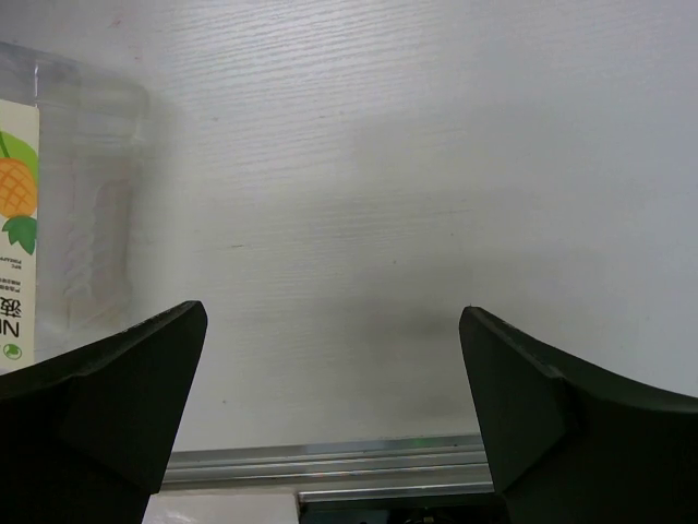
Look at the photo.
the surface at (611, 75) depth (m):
0.245
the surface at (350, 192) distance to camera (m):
0.269
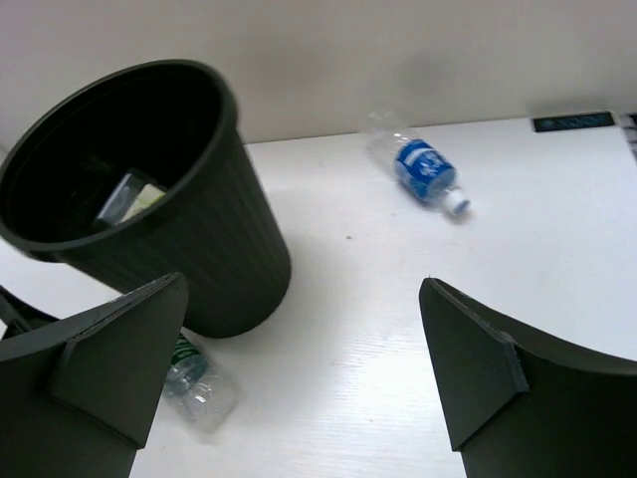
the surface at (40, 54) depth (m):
0.603
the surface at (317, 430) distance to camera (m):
0.435
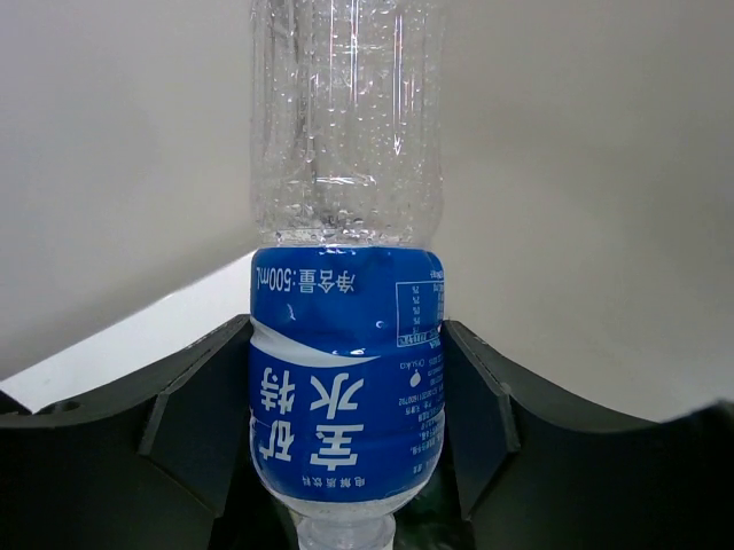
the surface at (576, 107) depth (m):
0.345
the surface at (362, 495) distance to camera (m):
0.111
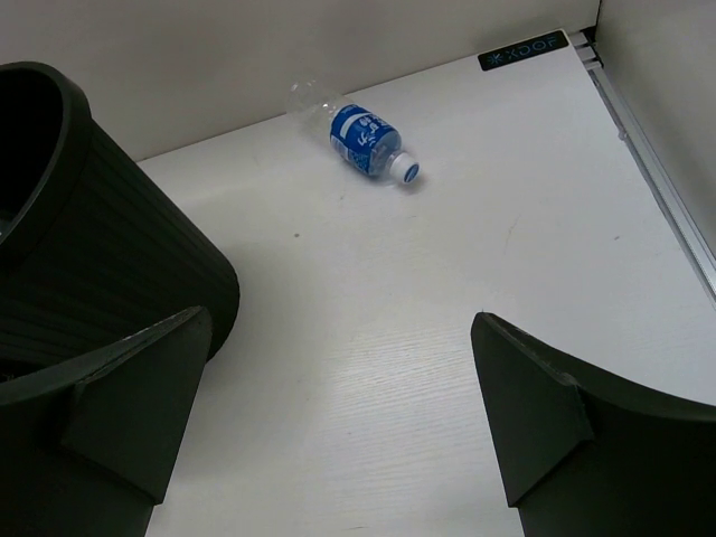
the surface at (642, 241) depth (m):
0.425
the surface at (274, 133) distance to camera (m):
0.636
